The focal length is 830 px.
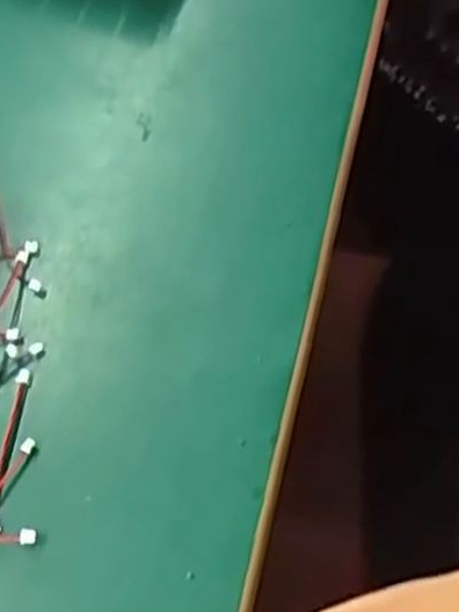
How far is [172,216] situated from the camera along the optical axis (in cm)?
32.5

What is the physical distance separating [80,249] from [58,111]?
0.232 ft

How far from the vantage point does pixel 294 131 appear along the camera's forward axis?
339 millimetres

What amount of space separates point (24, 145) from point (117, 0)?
0.09 m

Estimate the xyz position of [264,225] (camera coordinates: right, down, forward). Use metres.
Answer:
(0.013, -0.031, 0.324)

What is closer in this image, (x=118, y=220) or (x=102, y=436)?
(x=102, y=436)

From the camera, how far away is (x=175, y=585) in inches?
10.48

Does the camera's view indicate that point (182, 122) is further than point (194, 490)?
Yes

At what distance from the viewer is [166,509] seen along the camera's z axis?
27.5cm

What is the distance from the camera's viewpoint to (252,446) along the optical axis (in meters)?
0.28

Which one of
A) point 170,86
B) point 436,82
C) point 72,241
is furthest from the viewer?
point 436,82

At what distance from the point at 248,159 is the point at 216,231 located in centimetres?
3.5

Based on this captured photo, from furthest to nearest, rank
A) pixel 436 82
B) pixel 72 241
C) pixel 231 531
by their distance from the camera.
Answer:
pixel 436 82 → pixel 72 241 → pixel 231 531

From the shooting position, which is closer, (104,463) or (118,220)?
(104,463)

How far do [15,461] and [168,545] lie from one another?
0.06 meters

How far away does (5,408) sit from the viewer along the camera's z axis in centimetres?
29.0

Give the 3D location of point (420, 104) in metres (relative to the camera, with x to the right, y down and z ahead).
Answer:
(0.180, -0.191, 0.799)

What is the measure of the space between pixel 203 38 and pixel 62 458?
0.19m

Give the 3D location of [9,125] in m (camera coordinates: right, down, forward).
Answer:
(-0.094, -0.077, 0.351)

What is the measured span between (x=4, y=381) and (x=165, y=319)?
62 millimetres

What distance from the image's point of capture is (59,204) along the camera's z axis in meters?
0.33

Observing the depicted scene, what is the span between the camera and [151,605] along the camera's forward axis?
0.26 meters

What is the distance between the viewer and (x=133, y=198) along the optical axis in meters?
0.33
